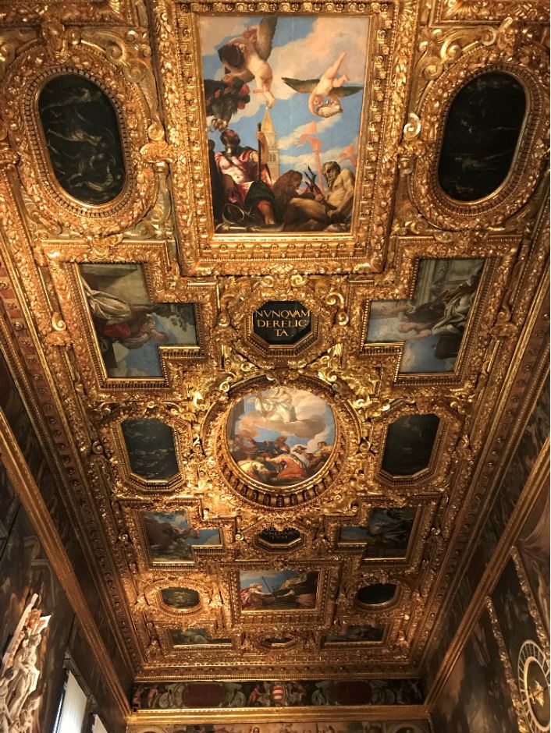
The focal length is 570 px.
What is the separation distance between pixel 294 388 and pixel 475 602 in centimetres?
600

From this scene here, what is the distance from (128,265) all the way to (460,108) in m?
4.29

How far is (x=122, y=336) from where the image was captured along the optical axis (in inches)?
317

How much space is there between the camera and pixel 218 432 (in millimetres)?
9414

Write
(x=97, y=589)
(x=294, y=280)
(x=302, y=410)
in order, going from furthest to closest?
(x=97, y=589), (x=302, y=410), (x=294, y=280)

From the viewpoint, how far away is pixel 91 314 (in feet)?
25.5

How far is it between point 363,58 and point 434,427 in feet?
19.4

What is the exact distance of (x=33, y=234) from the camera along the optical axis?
6.83 metres

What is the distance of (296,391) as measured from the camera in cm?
911

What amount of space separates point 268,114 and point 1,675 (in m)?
7.70

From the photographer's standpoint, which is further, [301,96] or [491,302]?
[491,302]

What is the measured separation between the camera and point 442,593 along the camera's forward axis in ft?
41.8

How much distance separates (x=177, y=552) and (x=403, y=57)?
9843 millimetres

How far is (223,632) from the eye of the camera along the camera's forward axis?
47.0 feet

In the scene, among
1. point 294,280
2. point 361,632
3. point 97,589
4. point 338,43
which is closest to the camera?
point 338,43

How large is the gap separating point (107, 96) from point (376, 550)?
9.88 metres

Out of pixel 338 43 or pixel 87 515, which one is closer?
pixel 338 43

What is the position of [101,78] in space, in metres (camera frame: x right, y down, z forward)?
(-1.73, -2.88, 5.73)

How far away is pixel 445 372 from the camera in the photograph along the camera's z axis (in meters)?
8.77

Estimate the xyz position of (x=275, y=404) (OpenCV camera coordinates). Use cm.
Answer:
(-1, 61, 930)

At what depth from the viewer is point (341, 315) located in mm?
7844

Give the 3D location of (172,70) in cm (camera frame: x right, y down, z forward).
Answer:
(-103, -295, 573)

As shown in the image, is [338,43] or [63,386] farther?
[63,386]
